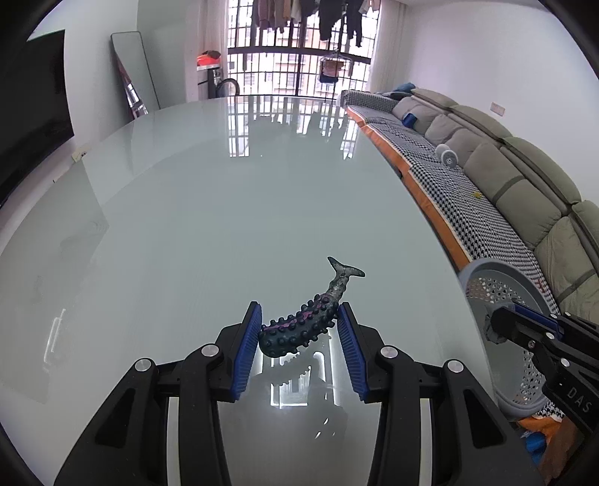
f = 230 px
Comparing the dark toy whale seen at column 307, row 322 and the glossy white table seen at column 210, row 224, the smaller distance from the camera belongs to the dark toy whale.
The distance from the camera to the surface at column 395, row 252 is 236 mm.
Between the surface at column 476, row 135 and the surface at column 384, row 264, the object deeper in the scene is the surface at column 476, row 135.
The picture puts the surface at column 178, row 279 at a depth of 190 mm.
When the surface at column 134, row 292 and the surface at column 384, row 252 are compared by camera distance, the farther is the surface at column 384, row 252.
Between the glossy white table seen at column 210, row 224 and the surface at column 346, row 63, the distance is 3808 mm.
